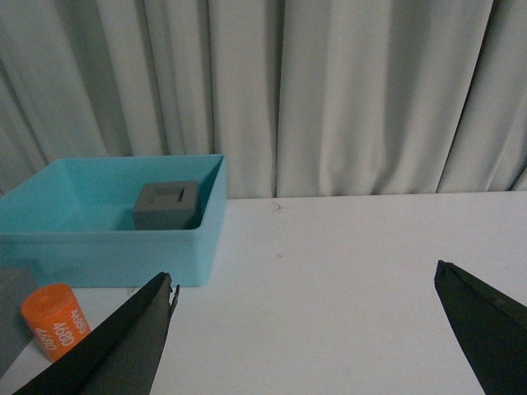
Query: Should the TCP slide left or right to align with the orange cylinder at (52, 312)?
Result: left
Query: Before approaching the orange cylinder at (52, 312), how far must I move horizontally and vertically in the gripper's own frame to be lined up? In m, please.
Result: left 0.223, down 0.193
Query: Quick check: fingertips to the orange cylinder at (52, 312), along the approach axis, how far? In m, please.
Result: 0.152
